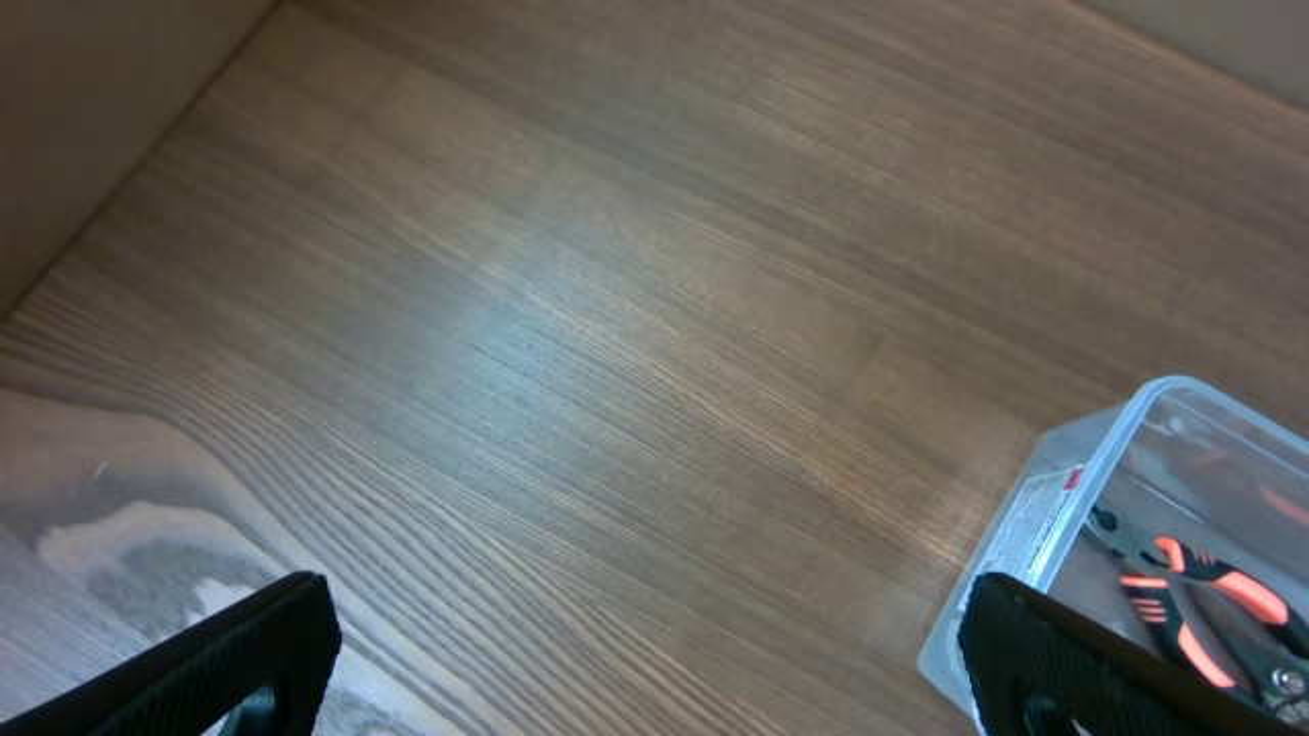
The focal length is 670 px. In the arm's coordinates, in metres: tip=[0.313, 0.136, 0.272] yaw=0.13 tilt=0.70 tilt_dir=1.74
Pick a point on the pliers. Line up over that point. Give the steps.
Pliers: pixel (1160, 563)
Where the gripper would land: (664, 552)
Gap right in the picture ≈ 0.274 m
Gap up in the picture ≈ -0.004 m
Picture right, in the arm's axes = (cos(yaw), sin(yaw)) = (cos(0.13), sin(0.13)) = (0.992, 0.130)
Picture up, in the arm's axes = (-sin(yaw), cos(yaw)) = (-0.130, 0.992)
Move = gap right × picture right + gap up × picture up = 0.274 × (0.992, 0.130) + (-0.004) × (-0.130, 0.992) = (0.272, 0.032) m
Target = tip + move = (0.313, 0.136) + (0.272, 0.032) = (0.585, 0.168) m
Distance to move = √(0.272² + 0.032²) = 0.274 m
Lined up before moving (within 0.02 m)? 0.274 ≥ 0.02, so no
